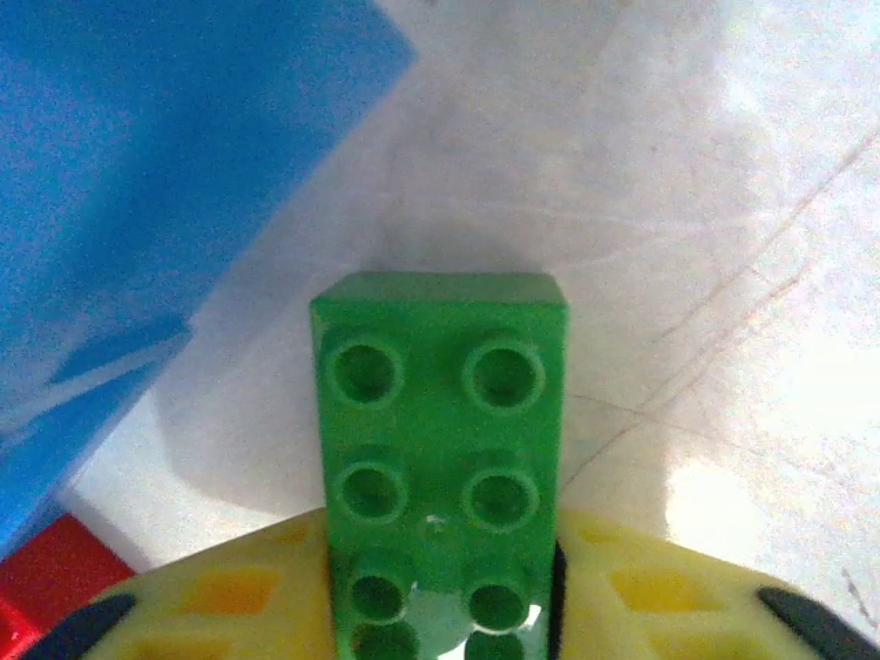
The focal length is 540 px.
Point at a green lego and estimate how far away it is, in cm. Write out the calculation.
Position in the image: (442, 367)
Opposite edges: (323, 466), (557, 466)
Size in the image = 557 - 323 = 234 px
Physical size ≈ 3.0 cm
Depth = focal length × physical size / size in the image = 540 × 3.0 / 234 = 6.9 cm
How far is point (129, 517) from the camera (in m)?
0.105
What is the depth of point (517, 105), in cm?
7.4
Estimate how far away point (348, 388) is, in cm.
6.5
